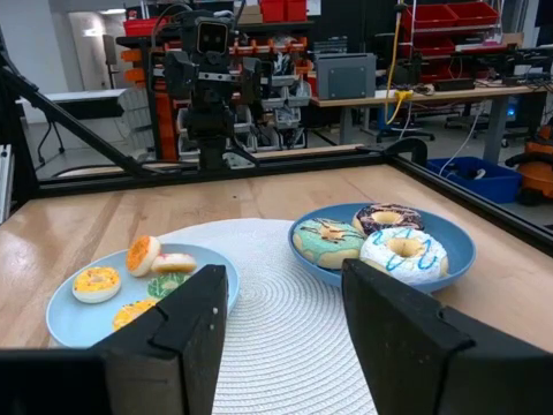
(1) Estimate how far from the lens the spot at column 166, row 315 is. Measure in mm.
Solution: The spot at column 166, row 315 sits about 68 mm away.
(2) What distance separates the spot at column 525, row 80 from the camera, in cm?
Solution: 247.2 cm, roughly.
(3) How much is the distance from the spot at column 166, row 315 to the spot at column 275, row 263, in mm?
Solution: approx 375 mm
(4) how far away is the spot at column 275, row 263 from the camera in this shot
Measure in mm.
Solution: 440 mm or so.
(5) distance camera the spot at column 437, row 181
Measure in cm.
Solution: 64.8 cm or so.
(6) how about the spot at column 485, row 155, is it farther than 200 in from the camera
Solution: No
